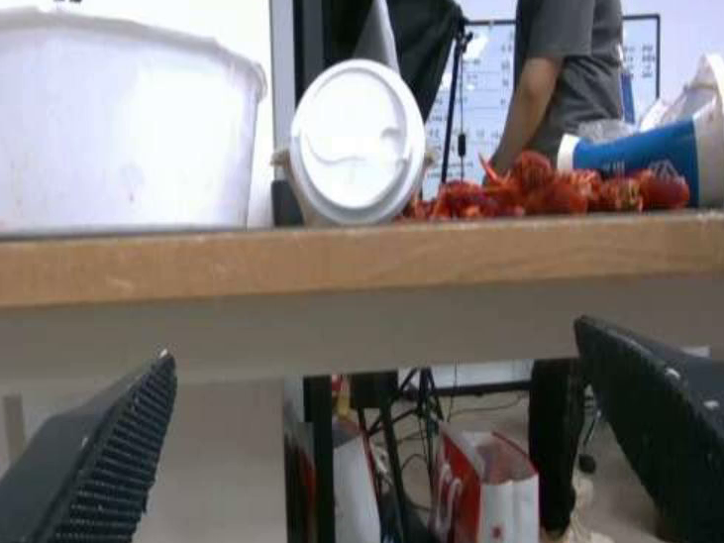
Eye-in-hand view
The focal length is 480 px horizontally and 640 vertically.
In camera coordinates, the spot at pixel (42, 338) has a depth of 27.4 cm.
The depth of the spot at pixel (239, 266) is 20.7 cm.
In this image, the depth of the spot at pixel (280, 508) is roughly 86.1 cm.
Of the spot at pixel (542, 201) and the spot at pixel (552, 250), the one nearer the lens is the spot at pixel (552, 250).
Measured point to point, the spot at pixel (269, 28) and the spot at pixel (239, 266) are 69.2 cm apart.
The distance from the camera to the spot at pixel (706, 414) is 8.1 cm.
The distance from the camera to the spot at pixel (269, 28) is 82.0 cm.
